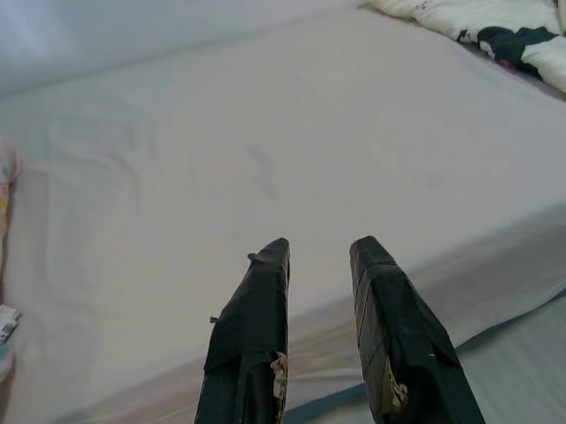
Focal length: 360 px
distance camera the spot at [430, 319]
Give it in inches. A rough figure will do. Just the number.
3
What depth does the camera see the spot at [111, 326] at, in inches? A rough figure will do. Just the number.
18
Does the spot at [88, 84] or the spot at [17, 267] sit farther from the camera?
spot at [88, 84]
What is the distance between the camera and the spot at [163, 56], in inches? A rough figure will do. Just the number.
37
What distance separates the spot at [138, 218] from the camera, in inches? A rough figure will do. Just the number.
22
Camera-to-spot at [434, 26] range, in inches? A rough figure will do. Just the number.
33
